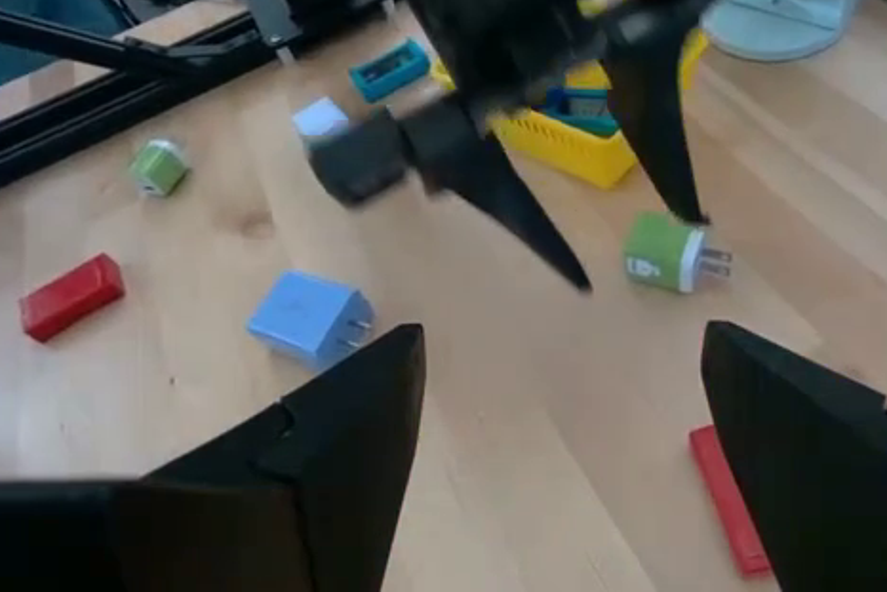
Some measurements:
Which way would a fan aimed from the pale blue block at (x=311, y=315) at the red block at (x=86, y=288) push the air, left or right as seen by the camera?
left
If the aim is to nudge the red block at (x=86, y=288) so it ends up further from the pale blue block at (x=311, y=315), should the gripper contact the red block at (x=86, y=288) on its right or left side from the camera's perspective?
right
